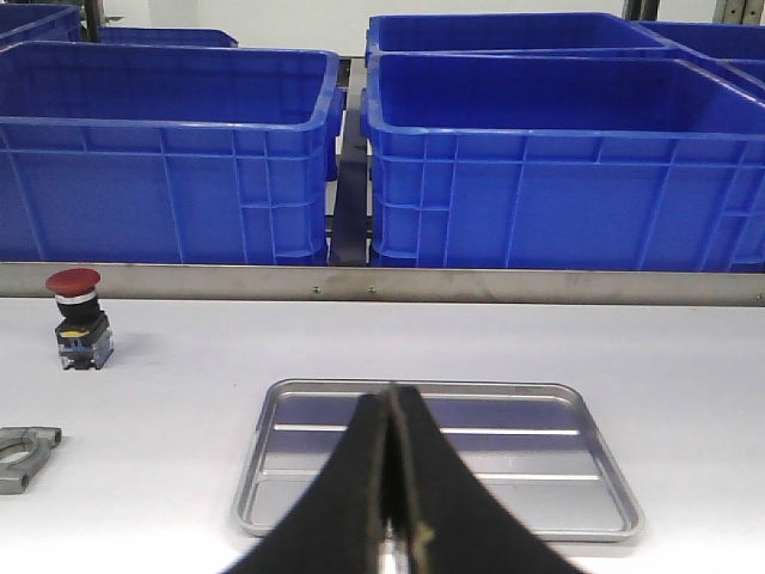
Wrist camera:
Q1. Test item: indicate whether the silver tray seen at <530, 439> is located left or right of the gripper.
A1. Right, that's it.

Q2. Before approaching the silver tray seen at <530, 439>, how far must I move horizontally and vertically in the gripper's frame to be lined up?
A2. It's 4.0 in right and 7.0 in down in the gripper's frame.

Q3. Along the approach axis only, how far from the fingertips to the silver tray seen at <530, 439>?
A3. 9.4 in more.

